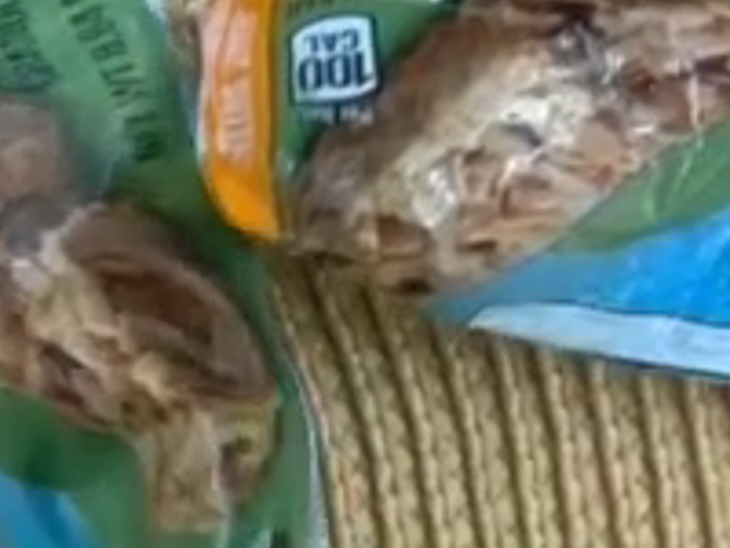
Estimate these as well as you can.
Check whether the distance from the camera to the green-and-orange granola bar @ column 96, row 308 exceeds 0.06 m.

yes

